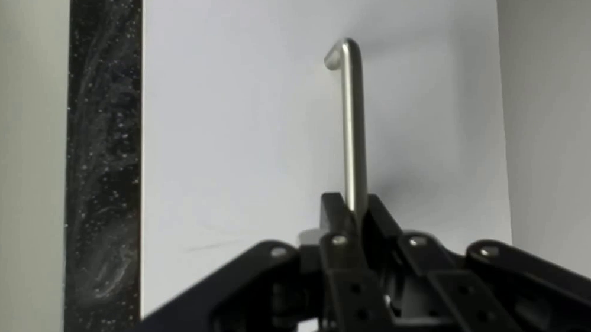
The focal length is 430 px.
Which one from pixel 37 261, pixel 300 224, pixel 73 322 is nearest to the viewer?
pixel 300 224

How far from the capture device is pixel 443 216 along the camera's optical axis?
18.4 cm

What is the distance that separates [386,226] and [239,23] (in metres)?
0.106

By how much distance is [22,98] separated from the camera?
79.0 cm

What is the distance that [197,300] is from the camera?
0.098 meters

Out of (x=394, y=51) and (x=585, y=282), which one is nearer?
(x=585, y=282)

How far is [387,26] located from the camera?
19.7cm

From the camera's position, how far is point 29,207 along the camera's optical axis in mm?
770

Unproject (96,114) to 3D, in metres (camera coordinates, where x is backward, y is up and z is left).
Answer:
(-0.234, 0.028, 0.109)

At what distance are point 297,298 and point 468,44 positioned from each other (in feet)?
0.467

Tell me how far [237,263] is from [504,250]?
74 millimetres

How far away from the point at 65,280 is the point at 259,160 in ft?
0.424

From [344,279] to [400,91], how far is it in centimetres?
11.4

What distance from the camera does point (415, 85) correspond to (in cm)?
19.3

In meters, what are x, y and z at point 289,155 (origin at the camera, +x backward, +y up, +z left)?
(-0.182, 0.005, 0.003)

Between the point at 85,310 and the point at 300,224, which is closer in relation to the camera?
the point at 300,224

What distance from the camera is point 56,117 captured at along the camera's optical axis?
0.799m

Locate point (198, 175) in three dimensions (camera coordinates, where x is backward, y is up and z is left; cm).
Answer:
(-17.3, -0.4, 3.9)

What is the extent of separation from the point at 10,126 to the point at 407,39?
82.1 centimetres

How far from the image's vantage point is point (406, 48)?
19.6cm

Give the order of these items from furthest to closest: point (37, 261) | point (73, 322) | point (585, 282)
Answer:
1. point (37, 261)
2. point (73, 322)
3. point (585, 282)

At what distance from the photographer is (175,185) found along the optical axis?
0.561ft

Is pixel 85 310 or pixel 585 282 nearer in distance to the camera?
pixel 585 282
